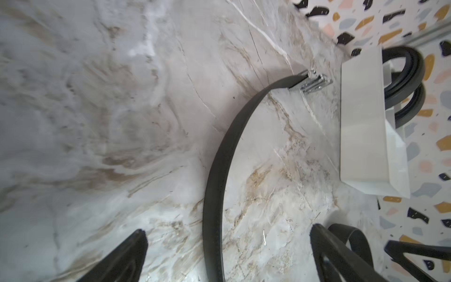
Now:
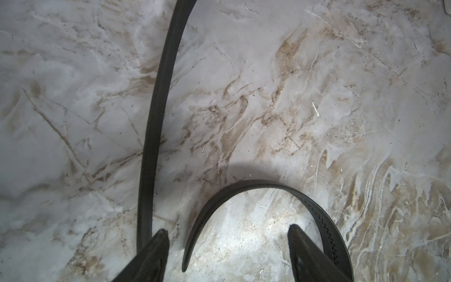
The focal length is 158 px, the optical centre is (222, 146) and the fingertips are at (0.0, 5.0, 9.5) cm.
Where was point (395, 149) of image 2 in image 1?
[306, 279]
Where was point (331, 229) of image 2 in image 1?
out of view
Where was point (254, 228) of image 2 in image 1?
out of view
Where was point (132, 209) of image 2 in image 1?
out of view
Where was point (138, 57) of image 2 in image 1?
[108, 142]
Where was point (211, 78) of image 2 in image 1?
[185, 189]
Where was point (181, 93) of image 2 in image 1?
[147, 200]
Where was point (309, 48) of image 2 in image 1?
[270, 181]
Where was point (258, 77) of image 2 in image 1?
[229, 198]
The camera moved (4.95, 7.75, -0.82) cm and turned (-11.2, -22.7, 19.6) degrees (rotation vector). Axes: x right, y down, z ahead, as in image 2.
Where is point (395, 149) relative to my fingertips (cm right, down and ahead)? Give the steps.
Same point in image 1: (306, 279)
Lens distortion: small, but non-square pixels can throw off triangulation
Depth by eye ≈ 20.0 cm
Right of the camera = (x - centre x) × depth / focal length = (395 - 222) × 20.0 / 158 = 21.9 cm
Down from the camera = (y - centre y) × depth / focal length = (149 - 146) × 20.0 / 158 = 0.4 cm
Offset = (right, down, depth) - fingertips = (21.9, 0.4, 20.0) - (0.0, 5.0, 9.5) = (21.9, -4.6, 10.5) cm
Is that point where the fingertips would close? no
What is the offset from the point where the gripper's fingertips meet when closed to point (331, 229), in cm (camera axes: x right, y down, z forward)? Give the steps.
Same point in image 1: out of view, so can't triangulate
Depth by eye ≈ 16.9 cm
Right of the camera ≈ 11.6 cm
Down from the camera ≈ 8.3 cm
Offset = (right, down, depth) - fingertips = (11.6, 8.3, 16.9) - (0.0, 5.0, 9.5) = (11.6, 3.3, 7.4) cm
Is that point where the fingertips would close? no
